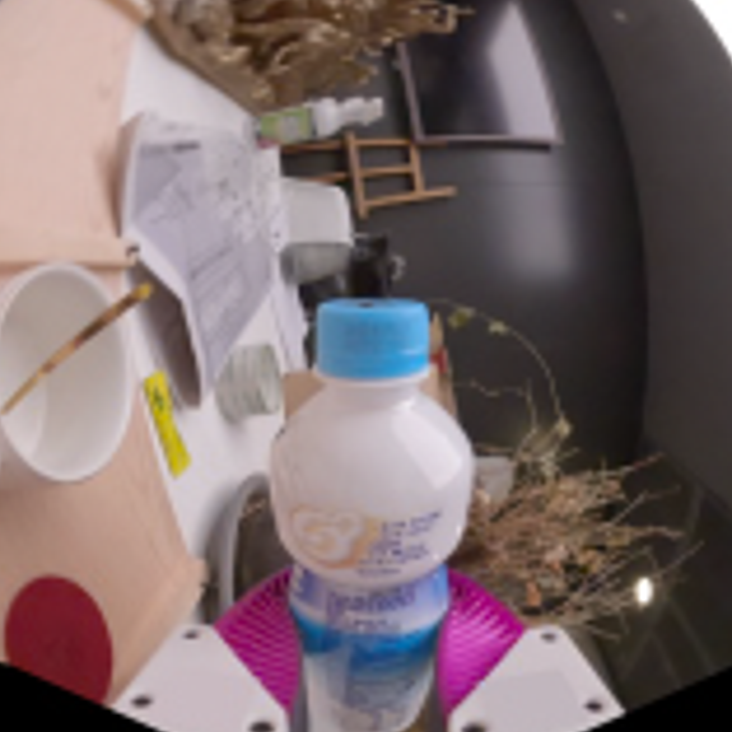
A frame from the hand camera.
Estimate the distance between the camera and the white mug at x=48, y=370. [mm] The white mug at x=48, y=370 is at a depth of 134 mm.
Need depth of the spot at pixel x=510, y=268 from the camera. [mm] The range from the camera to the spot at pixel x=510, y=268 is 2296 mm.
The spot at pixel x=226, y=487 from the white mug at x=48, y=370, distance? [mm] The direct distance between the spot at pixel x=226, y=487 and the white mug at x=48, y=370 works out to 312 mm.
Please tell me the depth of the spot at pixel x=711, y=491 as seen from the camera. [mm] The range from the camera to the spot at pixel x=711, y=491 is 1662 mm.
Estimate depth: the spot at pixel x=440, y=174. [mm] Measured from the camera, the spot at pixel x=440, y=174 is 2174 mm away.
